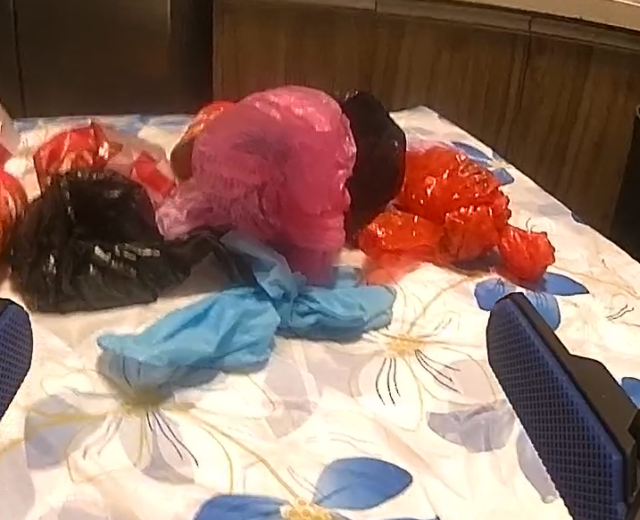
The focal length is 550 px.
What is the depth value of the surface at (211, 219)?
About 31.6 centimetres.
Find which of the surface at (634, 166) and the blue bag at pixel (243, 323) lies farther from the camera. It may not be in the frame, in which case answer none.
The surface at (634, 166).
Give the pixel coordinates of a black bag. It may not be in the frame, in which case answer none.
(100, 241)
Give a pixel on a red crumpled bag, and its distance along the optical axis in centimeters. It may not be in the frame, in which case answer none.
(448, 212), 34.9 centimetres
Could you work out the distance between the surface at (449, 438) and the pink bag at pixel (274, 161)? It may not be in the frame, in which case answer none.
About 16.3 centimetres.
